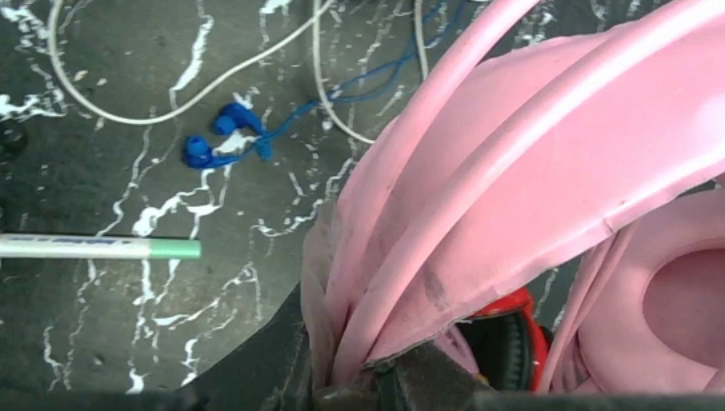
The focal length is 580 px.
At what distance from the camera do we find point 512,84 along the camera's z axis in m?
0.10

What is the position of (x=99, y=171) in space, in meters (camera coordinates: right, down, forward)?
(-0.155, -0.020, 0.337)

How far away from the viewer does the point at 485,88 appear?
0.10 metres

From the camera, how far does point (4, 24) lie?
309 mm

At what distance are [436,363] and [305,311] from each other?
0.111 ft

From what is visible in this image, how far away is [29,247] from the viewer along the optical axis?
321 mm

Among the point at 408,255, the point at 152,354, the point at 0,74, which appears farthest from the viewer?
the point at 152,354

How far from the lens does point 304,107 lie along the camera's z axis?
37.7 cm

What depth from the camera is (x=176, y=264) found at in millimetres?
362

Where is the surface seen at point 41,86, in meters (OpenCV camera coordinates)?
(-0.179, -0.067, 0.320)

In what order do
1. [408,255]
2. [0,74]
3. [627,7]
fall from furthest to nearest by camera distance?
[627,7]
[0,74]
[408,255]

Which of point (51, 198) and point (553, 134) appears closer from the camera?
point (553, 134)

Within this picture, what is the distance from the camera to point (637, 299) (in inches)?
6.17

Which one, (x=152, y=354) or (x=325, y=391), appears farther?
(x=152, y=354)

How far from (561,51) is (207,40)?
290 millimetres

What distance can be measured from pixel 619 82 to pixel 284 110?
30.3 centimetres

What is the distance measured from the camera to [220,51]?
353 mm

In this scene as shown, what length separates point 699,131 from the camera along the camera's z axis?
0.271 ft

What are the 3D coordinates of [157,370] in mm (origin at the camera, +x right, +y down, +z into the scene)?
(-132, 106, 366)

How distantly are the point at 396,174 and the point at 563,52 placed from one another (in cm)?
3.6

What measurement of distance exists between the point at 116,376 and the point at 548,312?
1.101ft

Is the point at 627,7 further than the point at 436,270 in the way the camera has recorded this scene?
Yes

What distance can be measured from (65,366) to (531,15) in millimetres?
399
